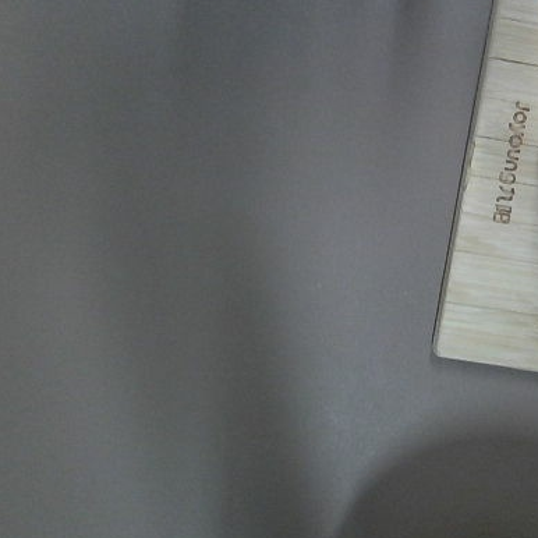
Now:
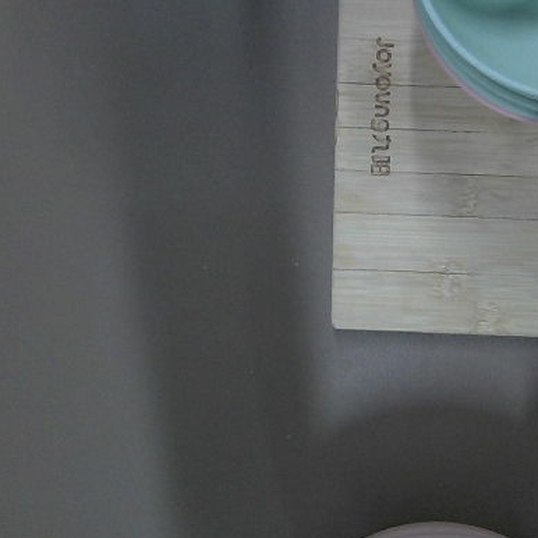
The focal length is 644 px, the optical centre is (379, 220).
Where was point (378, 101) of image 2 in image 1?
[508, 156]
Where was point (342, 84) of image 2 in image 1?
[479, 137]
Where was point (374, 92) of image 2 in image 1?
[506, 148]
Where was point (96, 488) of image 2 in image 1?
[183, 483]
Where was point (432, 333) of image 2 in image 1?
[520, 369]
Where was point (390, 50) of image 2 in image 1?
[526, 114]
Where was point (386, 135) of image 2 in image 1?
[511, 188]
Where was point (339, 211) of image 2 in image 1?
[459, 249]
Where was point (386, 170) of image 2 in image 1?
[507, 219]
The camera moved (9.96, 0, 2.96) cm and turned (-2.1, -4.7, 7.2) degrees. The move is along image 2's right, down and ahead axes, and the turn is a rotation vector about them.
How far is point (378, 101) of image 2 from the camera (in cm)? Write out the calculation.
Match in image 1: (508, 156)
Lens distortion: small
With the camera's turn undone = (508, 156) rotated by (2.1, 4.7, -7.2) degrees = (554, 111)
Parallax in x = 554 - 378 = 176 px
Pixels from centre = 554 - 379 = 175 px
Depth = (focal length * move right - pixels from centre * move ahead) / parallax = (644 * 9.96 - 175 * 2.96) / 176 = (6414.24 - 518) / 176 = 5896.24 / 176 = 33.5 cm
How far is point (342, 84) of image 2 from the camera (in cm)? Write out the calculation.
Match in image 1: (479, 137)
Lens distortion: small
With the camera's turn undone = (479, 137) rotated by (2.1, 4.7, -7.2) degrees = (522, 96)
Parallax in x = 522 - 342 = 180 px
Pixels from centre = 522 - 379 = 143 px
Depth = (focal length * move right - pixels from centre * move ahead) / parallax = (644 * 9.96 - 143 * 2.96) / 180 = (6414.24 - 423.28) / 180 = 5990.96 / 180 = 33.3 cm
